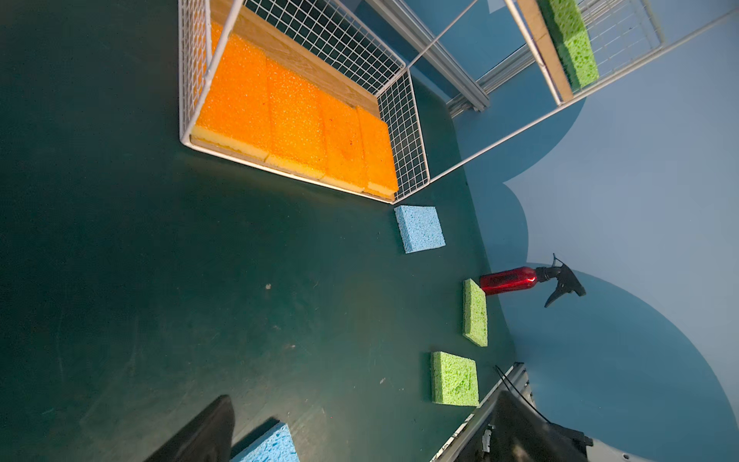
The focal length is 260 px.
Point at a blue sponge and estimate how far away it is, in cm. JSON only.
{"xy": [419, 225], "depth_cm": 46.4}
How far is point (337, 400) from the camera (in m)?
0.287
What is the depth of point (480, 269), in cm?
66.0
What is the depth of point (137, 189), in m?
0.206
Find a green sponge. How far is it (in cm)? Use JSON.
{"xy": [455, 371], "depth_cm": 42.6}
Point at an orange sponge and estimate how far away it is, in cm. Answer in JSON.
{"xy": [232, 124], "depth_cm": 23.8}
